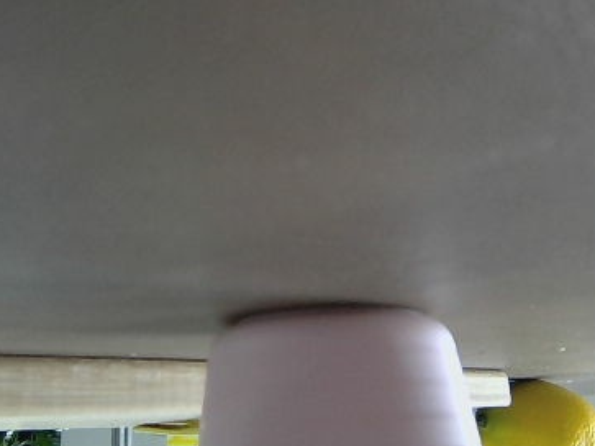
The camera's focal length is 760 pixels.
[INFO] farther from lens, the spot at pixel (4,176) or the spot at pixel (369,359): The spot at pixel (369,359).
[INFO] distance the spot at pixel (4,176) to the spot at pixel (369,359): 0.10 m.
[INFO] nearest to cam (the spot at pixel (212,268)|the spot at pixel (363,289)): The spot at pixel (212,268).
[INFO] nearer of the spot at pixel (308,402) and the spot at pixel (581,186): The spot at pixel (581,186).
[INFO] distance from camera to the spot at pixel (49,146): 0.07 m.
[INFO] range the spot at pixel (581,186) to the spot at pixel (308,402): 0.08 m.
